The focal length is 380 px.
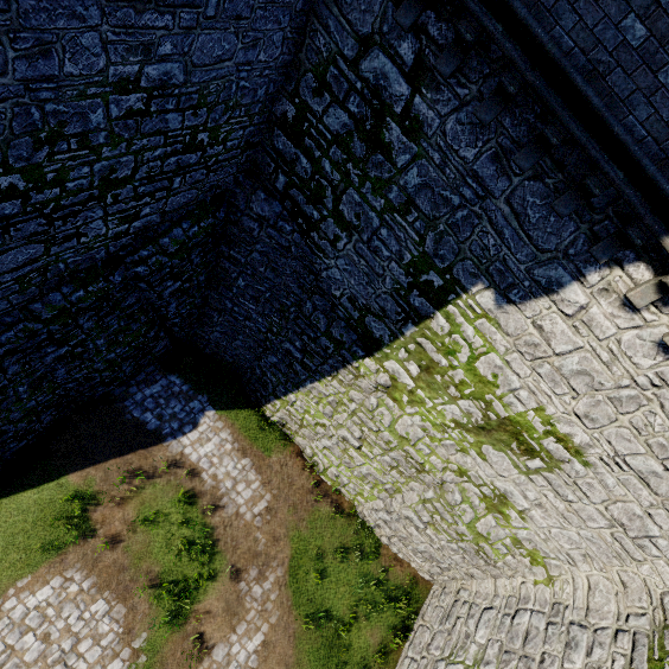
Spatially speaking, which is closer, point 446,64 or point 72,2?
point 72,2

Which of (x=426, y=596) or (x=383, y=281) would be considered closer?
(x=383, y=281)

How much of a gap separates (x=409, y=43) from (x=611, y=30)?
305cm

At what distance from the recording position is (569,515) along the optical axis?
389 inches

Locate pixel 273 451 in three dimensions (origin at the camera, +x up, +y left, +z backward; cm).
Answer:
(-448, 230, -1429)

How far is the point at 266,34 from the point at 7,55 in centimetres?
414

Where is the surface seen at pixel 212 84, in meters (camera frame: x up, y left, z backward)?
(4.45, 2.17, -7.04)

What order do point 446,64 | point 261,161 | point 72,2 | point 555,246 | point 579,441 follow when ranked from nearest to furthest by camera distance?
point 72,2
point 446,64
point 555,246
point 579,441
point 261,161

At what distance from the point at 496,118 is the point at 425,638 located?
1621 centimetres

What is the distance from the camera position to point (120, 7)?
16.2 feet

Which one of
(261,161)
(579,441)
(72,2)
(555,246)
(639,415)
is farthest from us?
(261,161)

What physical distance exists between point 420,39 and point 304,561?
1485 centimetres

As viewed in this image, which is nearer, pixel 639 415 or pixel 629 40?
pixel 629 40

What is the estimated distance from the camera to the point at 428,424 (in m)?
11.4

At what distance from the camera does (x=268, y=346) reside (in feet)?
43.1

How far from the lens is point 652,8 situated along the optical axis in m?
4.47

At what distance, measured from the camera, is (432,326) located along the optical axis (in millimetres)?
9389

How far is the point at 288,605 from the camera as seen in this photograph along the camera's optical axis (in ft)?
40.7

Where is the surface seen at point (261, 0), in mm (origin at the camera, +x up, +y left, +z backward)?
(5344, 1160, -6352)

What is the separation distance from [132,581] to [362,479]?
7834mm

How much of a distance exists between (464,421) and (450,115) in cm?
743

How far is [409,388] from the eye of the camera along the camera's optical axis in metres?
11.1

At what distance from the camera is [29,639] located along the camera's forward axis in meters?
9.67
